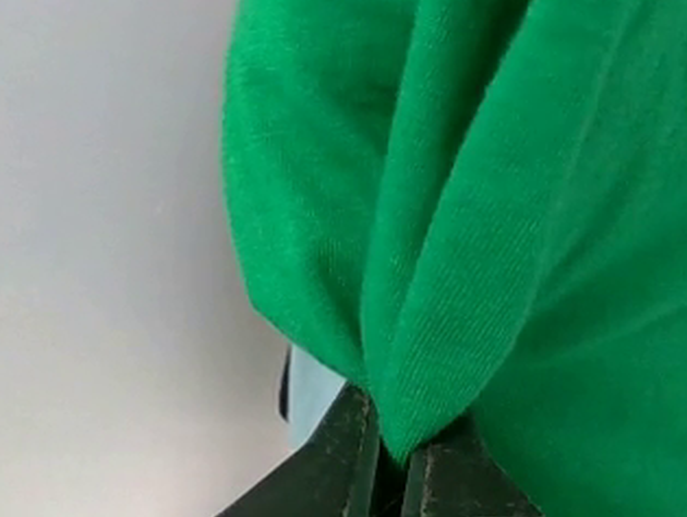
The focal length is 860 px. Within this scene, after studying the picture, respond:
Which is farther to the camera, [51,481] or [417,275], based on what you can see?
[51,481]

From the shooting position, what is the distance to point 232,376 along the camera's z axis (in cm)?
50.7

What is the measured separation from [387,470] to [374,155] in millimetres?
49

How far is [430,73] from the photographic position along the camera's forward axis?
0.376ft

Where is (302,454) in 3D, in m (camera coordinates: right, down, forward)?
(-0.005, 0.024, 0.106)

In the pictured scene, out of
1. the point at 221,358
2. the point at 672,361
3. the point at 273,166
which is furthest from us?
the point at 221,358

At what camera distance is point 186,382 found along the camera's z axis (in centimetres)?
48.6

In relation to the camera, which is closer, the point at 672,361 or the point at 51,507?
the point at 672,361

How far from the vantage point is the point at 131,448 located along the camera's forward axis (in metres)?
0.47

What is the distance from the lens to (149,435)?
0.47 meters

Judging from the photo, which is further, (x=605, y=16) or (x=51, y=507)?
(x=51, y=507)

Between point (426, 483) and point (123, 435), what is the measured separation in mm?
394

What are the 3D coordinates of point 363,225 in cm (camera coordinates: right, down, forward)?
(0.3, -0.5, 12.6)

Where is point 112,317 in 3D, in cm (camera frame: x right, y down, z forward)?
(-11.5, 3.0, 44.6)

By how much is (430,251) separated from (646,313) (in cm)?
6.8

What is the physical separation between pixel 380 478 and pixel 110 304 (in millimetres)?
369

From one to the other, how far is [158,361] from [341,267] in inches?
14.30

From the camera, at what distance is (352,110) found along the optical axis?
13.2 cm

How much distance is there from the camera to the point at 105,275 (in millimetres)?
441

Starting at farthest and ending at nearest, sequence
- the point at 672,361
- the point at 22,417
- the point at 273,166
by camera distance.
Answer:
1. the point at 22,417
2. the point at 672,361
3. the point at 273,166

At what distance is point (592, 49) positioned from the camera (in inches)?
4.31

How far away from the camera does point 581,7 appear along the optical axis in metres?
0.11

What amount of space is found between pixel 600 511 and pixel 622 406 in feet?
0.07
